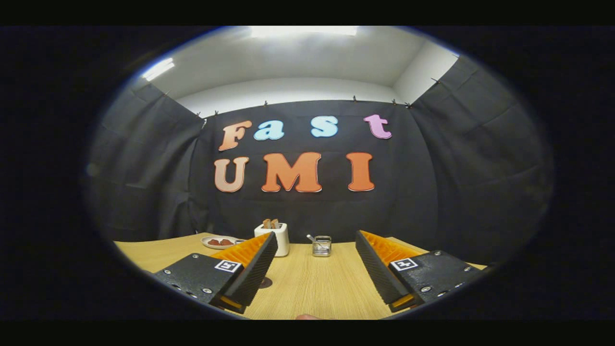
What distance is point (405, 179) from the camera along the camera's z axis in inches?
37.22

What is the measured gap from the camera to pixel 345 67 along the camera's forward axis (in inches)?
53.55

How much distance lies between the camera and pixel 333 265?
21.10 inches

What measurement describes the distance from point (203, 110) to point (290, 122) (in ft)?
3.582

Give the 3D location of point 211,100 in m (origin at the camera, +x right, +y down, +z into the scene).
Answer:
(-1.129, -1.017, 1.270)

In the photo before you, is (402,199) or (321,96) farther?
(321,96)

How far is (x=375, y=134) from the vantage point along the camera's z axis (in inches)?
40.06

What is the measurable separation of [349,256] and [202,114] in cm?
186.6

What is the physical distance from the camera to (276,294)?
304 mm

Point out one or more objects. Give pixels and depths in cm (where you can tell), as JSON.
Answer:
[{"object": "small clear glass cup", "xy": [321, 245]}, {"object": "small white plate", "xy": [218, 242], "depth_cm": 69.5}, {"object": "small square marker tag", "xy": [227, 265]}, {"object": "white toaster", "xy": [280, 239]}, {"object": "dark round disc", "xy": [266, 282], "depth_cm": 37.2}]

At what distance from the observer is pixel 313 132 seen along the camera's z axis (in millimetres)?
1027

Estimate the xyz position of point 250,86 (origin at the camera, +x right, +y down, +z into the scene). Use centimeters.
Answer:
(-66.7, -115.3, 132.7)

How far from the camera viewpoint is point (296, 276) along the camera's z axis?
0.441 m

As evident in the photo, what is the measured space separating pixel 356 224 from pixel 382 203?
229mm

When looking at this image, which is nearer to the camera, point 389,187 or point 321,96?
point 389,187

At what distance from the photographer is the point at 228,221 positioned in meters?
0.951

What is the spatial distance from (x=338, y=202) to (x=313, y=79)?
1.523 m

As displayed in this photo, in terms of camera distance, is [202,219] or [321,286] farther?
[202,219]
